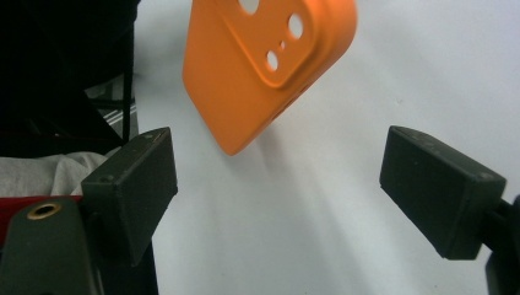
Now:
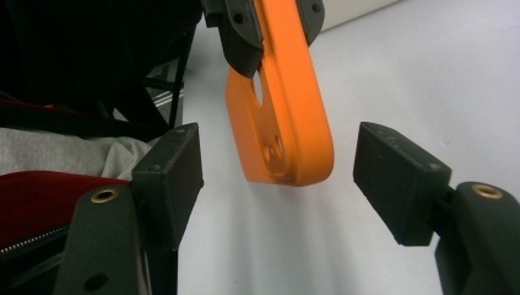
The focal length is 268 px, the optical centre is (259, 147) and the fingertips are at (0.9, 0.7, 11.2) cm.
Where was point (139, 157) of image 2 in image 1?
[92, 169]
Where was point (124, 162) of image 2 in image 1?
[77, 177]
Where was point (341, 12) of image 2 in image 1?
out of view
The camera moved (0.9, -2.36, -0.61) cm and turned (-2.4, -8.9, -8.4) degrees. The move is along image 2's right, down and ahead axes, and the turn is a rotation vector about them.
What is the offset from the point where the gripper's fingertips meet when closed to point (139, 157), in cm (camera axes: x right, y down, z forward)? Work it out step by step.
In image 1: (92, 169)
Lens distortion: small
With the camera's turn undone = (92, 169) rotated by (2.4, 8.9, 8.4) degrees = (145, 137)
Shift in y = 137 - 157 = -20 px
Pixels from centre = 137 - 147 = -10 px
Depth = (focal length * move down - pixels from centre * move ahead) / shift = (268 * (-2.36) - (-10) * (-0.61)) / (-20) = (-632.48 - 6.1) / (-20) = -638.58 / (-20) = 31.9 cm
Right of the camera ≈ -14.4 cm
Down from the camera ≈ 1.3 cm
From the fingertips = (right, down, depth) - fingertips = (-14.4, 1.3, 31.9) - (0.9, 0.7, 11.2) = (-15.3, 0.6, 20.7) cm
Would the fingertips close on that exact spot? no
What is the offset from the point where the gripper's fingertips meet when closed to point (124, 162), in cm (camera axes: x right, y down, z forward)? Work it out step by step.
In image 1: (77, 177)
Lens distortion: small
With the camera's turn undone = (77, 177) rotated by (2.4, 8.9, 8.4) degrees = (131, 142)
Shift in y = 142 - 162 = -20 px
Pixels from centre = 142 - 147 = -5 px
Depth = (focal length * move down - pixels from centre * move ahead) / shift = (268 * (-2.36) - (-5) * (-0.61)) / (-20) = (-632.48 - 3.05) / (-20) = -635.53 / (-20) = 31.8 cm
Right of the camera ≈ -16.2 cm
Down from the camera ≈ 1.9 cm
From the fingertips = (right, down, depth) - fingertips = (-16.2, 1.9, 31.8) - (0.9, 0.7, 11.2) = (-17.1, 1.2, 20.6) cm
Would the fingertips close on that exact spot? no
